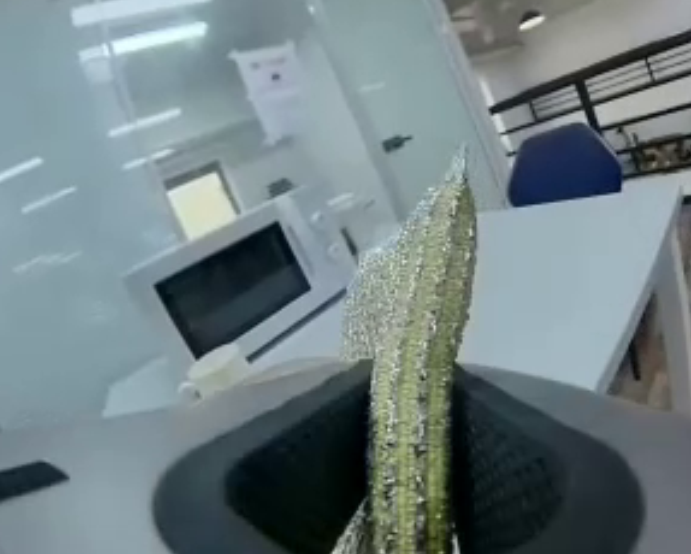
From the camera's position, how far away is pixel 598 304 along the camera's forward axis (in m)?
0.37

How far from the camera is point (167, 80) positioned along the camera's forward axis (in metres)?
1.38

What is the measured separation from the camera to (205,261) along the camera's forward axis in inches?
26.94

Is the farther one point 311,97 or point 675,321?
point 311,97

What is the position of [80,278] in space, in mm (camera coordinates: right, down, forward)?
(-1018, 52, 1323)

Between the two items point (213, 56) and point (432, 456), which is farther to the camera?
point (213, 56)

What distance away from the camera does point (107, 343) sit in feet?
4.54

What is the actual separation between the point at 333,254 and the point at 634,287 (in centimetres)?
58.8

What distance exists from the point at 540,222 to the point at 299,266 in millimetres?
510

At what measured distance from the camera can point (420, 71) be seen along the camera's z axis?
6.540 feet

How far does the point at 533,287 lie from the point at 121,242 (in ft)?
4.79

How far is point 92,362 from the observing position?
4.461 feet

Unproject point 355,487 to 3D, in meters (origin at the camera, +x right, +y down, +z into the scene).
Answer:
(0.001, 0.058, 0.100)

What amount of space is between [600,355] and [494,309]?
187 millimetres

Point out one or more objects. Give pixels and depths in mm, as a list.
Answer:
- scrubber (412, 427): 93 mm

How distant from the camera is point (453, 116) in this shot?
2.14 metres

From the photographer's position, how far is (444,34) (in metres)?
2.03

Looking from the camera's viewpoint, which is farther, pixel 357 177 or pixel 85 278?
pixel 357 177
